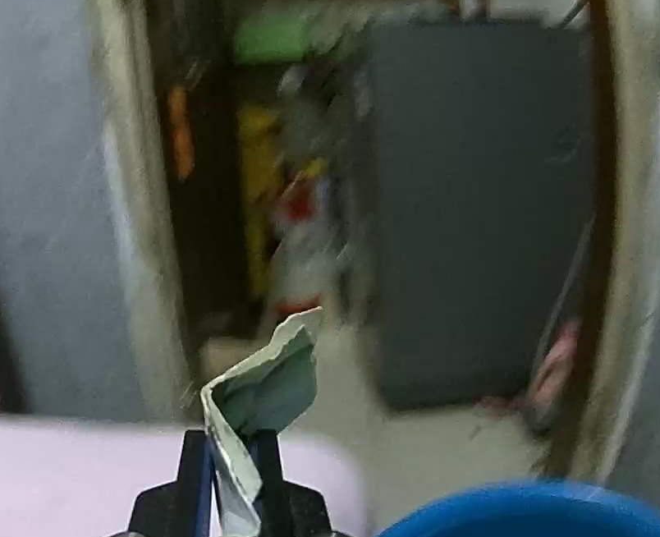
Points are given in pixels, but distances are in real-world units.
Kindly provide the distance between pixel <419, 459> and pixel <387, 201>. Use a full sentence.
In the real scene, pixel <419, 459> and pixel <387, 201> are separated by 21 in, point to point.
What's the as-the-crow-flies distance from pixel <183, 500> to pixel <413, 478>? Tell me briefly.
Straight-line distance, pixel <183, 500> to pixel <413, 478>: 38 in.
Pixel <528, 505> is how far from the camera? Use a full sentence.
Pixel <528, 505> is at a depth of 13 in.
Report the depth value at pixel <387, 201>. Use a full sentence.
From where the picture was taken, pixel <387, 201> is about 39 in away.
